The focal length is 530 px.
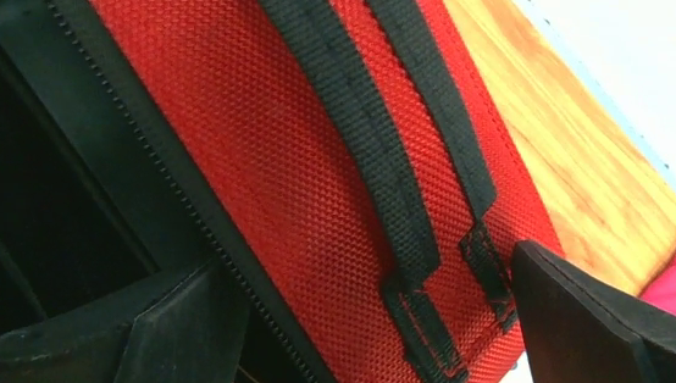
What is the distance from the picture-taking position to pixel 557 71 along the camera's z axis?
0.47 meters

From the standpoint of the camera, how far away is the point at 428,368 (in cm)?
12.6

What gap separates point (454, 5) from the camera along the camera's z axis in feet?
1.38

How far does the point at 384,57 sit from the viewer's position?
113mm

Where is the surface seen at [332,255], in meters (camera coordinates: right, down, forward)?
(-0.001, 0.014, 0.115)

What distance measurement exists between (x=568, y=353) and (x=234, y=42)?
3.46 inches

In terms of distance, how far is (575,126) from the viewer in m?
0.48

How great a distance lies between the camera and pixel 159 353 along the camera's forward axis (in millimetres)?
91

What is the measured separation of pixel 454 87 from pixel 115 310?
8.4cm

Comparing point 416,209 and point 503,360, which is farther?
point 503,360

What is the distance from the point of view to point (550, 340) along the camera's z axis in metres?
0.11

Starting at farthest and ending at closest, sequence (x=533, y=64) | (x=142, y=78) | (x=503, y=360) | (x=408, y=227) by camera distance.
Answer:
(x=533, y=64)
(x=503, y=360)
(x=408, y=227)
(x=142, y=78)

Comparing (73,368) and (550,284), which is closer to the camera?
(73,368)

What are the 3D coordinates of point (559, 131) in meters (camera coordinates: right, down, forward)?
(0.205, -0.056, 0.469)

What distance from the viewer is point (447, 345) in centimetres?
13.0

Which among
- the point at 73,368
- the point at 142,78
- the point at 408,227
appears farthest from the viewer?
the point at 408,227

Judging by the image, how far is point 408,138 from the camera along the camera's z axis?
0.382ft

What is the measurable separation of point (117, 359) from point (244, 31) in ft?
0.20

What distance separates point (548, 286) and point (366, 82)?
0.193 feet

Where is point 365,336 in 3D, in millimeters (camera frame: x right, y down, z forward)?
(6, 33, 120)

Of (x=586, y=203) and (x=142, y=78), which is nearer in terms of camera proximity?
(x=142, y=78)

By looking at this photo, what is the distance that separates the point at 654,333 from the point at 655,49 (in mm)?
451
